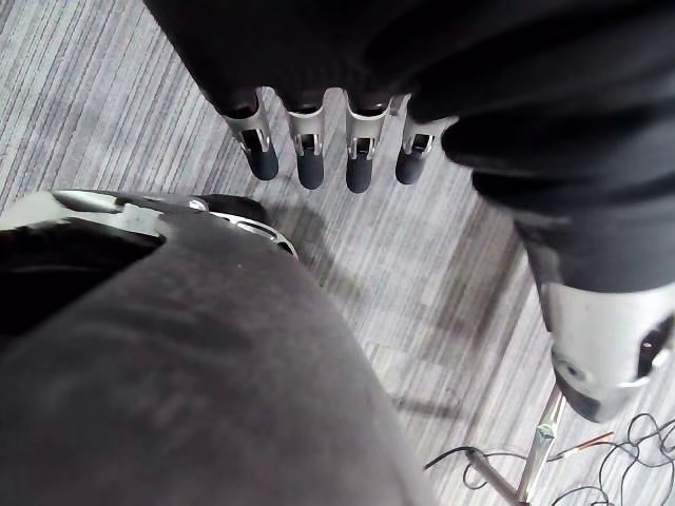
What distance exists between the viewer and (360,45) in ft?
0.21

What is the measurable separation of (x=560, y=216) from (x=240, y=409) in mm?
78

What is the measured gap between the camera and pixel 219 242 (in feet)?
0.46

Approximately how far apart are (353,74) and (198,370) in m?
0.08

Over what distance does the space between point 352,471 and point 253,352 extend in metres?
0.04

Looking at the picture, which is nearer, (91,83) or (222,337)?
(222,337)

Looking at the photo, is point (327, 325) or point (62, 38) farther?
point (62, 38)

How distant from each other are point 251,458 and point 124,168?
579 millimetres

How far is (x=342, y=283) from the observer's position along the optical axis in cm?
63.0

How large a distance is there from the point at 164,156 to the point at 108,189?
0.317ft

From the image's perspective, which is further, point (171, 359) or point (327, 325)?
point (327, 325)

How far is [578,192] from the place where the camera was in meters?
0.06

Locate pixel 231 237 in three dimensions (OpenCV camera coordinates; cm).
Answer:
(-5.4, -1.2, 15.2)

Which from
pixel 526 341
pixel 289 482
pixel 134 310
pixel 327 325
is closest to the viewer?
pixel 289 482

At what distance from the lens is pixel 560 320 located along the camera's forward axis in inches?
3.56

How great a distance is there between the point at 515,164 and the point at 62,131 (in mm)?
635

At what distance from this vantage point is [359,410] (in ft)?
0.28

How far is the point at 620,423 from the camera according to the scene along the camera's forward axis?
90.7cm

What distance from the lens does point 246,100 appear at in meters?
0.10

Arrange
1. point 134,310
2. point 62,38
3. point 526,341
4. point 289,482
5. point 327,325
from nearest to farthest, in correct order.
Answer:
point 289,482 < point 134,310 < point 327,325 < point 62,38 < point 526,341

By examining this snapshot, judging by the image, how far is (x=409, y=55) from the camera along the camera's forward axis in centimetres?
6.1

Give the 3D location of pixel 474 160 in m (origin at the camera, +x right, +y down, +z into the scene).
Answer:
(0.029, -0.023, 0.073)

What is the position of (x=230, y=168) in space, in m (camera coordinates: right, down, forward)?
(-0.196, -0.162, 0.549)
